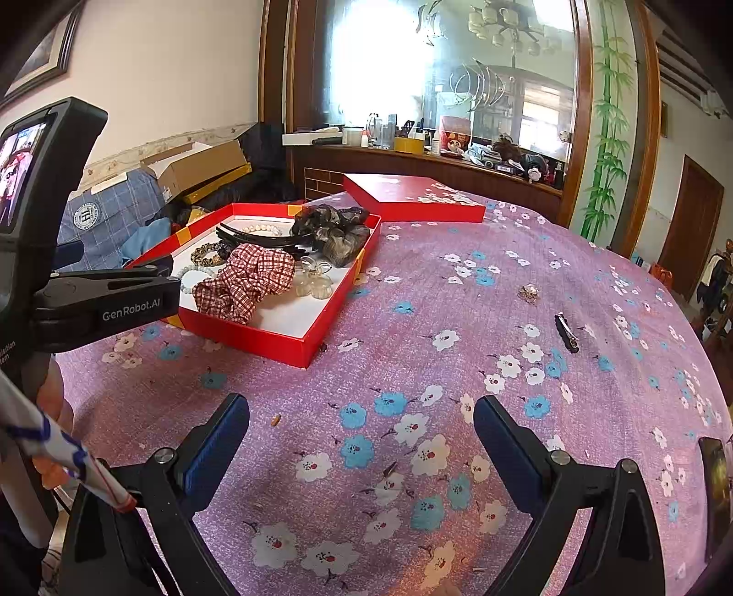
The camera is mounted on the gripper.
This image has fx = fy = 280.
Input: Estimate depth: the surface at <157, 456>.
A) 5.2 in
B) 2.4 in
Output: B
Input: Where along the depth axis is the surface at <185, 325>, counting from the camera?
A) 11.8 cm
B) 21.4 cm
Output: B
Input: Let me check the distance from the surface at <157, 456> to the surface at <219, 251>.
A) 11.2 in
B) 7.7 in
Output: A
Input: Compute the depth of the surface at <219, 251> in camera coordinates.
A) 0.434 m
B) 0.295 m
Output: B
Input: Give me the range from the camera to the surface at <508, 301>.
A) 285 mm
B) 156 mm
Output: A
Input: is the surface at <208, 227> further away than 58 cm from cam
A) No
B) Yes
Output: A
